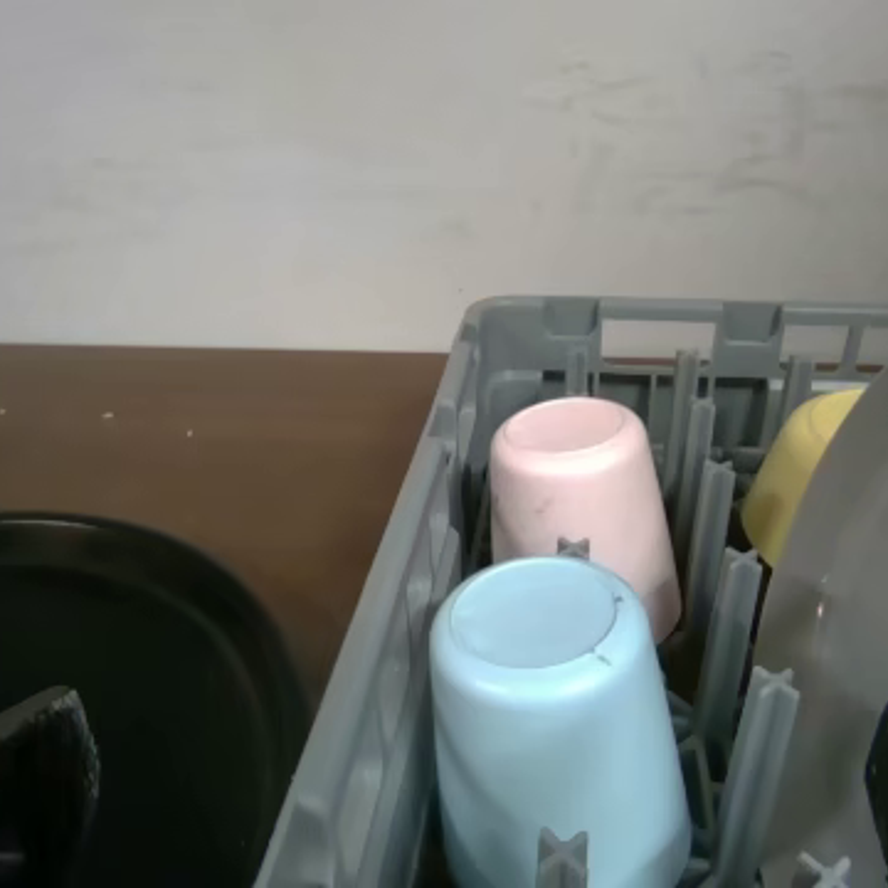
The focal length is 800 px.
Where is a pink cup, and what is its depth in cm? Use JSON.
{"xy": [571, 477], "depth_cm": 27.5}
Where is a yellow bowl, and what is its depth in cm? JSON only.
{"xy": [807, 432], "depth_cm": 31.9}
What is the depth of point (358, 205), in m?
0.584
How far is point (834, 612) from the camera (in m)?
0.270
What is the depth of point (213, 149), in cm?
57.5
